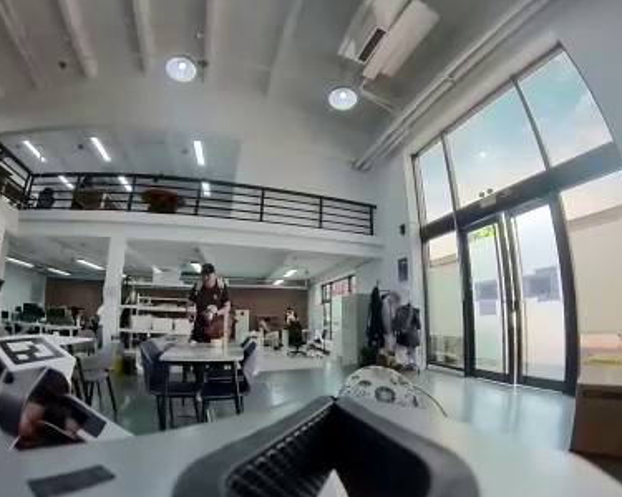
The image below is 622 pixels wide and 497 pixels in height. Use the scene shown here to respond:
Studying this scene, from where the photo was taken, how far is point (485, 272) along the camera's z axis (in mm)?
3126

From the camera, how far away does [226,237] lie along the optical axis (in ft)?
14.345

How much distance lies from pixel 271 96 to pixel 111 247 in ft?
14.495

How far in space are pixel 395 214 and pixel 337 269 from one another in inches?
79.85

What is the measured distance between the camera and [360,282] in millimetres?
5837

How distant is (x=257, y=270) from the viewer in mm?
6458

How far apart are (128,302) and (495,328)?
589.8 cm

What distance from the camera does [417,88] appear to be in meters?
3.999

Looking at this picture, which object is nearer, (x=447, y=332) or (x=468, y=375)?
(x=468, y=375)

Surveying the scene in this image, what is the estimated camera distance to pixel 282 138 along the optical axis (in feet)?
17.426

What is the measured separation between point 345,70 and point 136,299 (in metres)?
5.737

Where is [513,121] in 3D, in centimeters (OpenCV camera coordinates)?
(283.6, -191.5, 278.5)

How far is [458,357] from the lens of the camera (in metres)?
3.328

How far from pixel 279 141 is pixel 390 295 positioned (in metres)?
3.916

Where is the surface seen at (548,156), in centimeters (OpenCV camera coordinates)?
(290.1, -124.1, 228.6)

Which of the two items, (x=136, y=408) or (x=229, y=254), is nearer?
(x=136, y=408)

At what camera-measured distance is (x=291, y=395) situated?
2.887m

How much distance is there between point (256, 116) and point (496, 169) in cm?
481.6

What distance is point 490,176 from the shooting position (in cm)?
316.9

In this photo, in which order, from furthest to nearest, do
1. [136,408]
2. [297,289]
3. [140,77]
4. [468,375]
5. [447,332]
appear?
1. [297,289]
2. [140,77]
3. [447,332]
4. [468,375]
5. [136,408]

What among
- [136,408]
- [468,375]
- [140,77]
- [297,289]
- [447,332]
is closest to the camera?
[136,408]

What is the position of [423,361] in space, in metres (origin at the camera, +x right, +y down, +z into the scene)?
(1.968, 1.987, 3.858)

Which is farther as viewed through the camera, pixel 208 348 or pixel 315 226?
pixel 315 226
